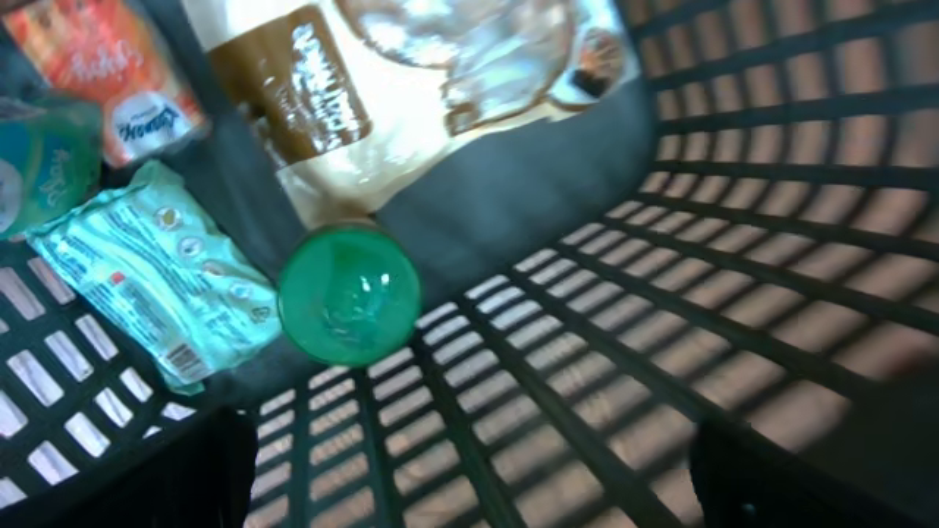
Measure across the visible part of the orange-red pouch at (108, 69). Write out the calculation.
Real size ≈ 4.8 cm
Endpoints: (75, 96), (156, 33)
Size in the image = √((156 − 75)² + (96 − 33)²) = 103 px
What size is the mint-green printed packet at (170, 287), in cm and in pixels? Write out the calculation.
Real size ≈ 11.2 cm
Endpoints: (94, 198), (236, 364)
Size in the image = √((236 − 94)² + (364 − 198)²) = 218 px
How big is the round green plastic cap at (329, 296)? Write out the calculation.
Real size ≈ 6.3 cm
Endpoints: (277, 300), (419, 291)
Size in the image = √((419 − 277)² + (300 − 291)²) = 142 px
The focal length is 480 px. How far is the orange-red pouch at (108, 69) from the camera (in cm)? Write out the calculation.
Distance from the camera = focal length × real size ÷ size in the image = 480 × 4.8 ÷ 103 = 22.4 cm
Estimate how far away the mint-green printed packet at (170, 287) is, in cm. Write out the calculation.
Distance from the camera = focal length × real size ÷ size in the image = 480 × 11.2 ÷ 218 = 24.7 cm
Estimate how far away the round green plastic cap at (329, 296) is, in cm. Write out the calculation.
Distance from the camera = focal length × real size ÷ size in the image = 480 × 6.3 ÷ 142 = 21.3 cm
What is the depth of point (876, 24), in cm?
19.1
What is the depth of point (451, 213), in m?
0.310
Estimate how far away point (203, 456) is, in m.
0.082
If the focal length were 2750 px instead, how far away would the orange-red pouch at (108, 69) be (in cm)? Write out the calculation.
Distance from the camera = focal length × real size ÷ size in the image = 2750 × 4.8 ÷ 103 = 128.2 cm
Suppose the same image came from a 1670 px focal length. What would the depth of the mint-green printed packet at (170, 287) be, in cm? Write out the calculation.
Distance from the camera = focal length × real size ÷ size in the image = 1670 × 11.2 ÷ 218 = 85.8 cm
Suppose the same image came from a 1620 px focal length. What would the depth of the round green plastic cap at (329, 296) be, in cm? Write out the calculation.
Distance from the camera = focal length × real size ÷ size in the image = 1620 × 6.3 ÷ 142 = 71.9 cm
